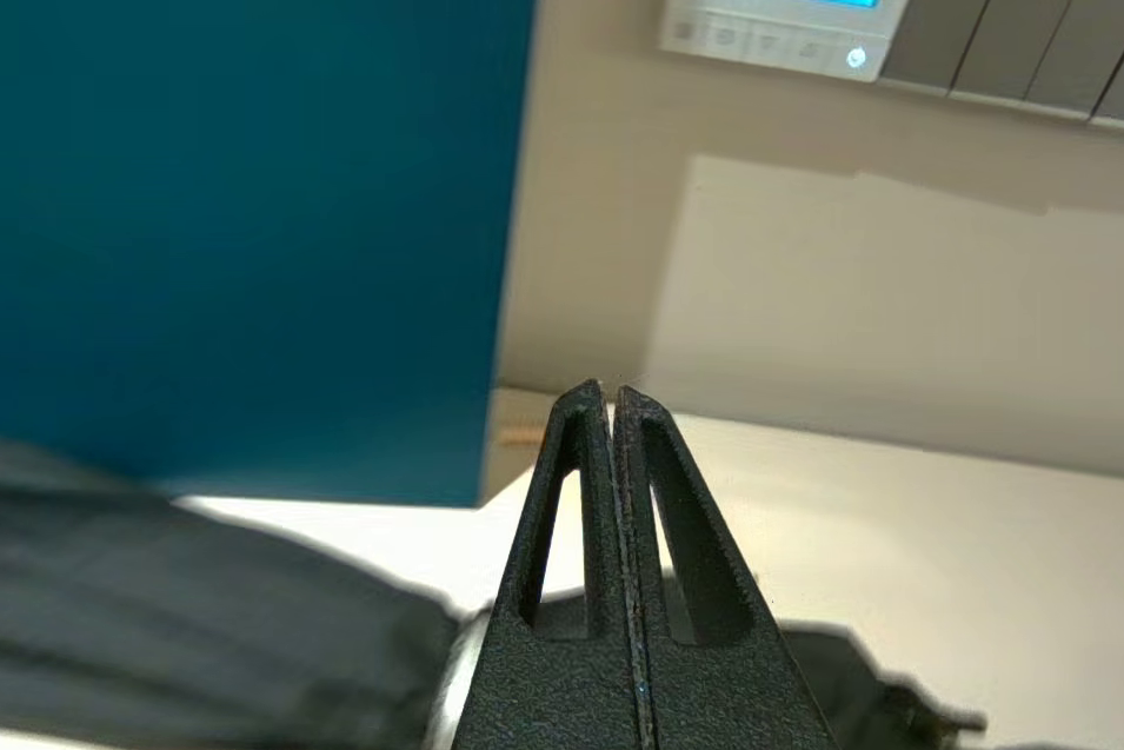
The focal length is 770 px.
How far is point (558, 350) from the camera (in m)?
0.420
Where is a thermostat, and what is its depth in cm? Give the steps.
Position in the image: (815, 37)
Endpoints: (660, 41), (891, 41)
Size in pixels = 891 - 660 = 231 px
Actual size ~ 8.7 cm
Distance = focal length * actual size / size in pixels = 770 * 8.7 / 231 = 29.0 cm
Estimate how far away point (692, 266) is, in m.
0.379
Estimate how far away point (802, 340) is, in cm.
40.2
